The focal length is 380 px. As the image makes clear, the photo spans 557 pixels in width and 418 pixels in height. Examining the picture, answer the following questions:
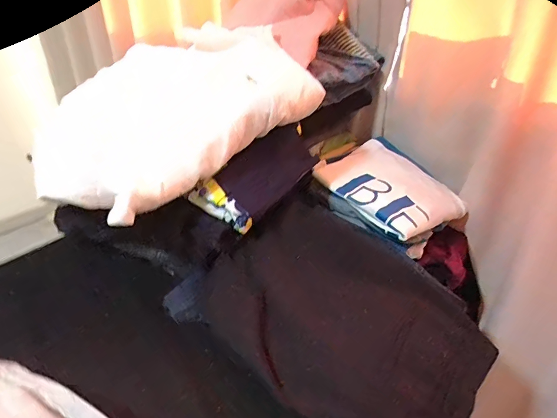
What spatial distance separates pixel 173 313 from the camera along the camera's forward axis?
0.551 metres

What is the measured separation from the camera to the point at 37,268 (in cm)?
66.7

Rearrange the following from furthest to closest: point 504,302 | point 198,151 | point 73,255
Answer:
point 504,302
point 73,255
point 198,151

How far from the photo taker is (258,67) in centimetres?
55.9

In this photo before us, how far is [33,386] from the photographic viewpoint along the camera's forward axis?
403 millimetres

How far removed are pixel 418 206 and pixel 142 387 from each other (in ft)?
1.831

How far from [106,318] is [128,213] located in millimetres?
273

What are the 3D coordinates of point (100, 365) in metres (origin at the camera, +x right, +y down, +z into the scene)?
(-0.309, 0.272, 0.667)

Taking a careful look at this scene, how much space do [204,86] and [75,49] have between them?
3.034ft

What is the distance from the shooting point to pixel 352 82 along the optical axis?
70.4 centimetres

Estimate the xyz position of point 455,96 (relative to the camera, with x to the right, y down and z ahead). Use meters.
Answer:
(0.281, -0.178, 0.608)

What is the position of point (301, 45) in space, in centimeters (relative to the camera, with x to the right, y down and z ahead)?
(4.1, -28.8, 67.6)

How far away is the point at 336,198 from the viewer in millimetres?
686

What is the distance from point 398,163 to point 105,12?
2.833 feet

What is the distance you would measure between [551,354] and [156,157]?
78.4 centimetres

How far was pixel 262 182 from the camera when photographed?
25.02 inches

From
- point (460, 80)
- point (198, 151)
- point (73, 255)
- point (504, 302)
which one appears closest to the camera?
point (198, 151)

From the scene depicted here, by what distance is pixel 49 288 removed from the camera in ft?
2.198

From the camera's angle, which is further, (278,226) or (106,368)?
(106,368)

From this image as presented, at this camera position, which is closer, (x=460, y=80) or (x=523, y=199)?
(x=460, y=80)

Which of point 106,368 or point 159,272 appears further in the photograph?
point 106,368

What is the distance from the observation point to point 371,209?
0.649 m

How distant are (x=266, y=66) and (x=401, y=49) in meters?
0.282
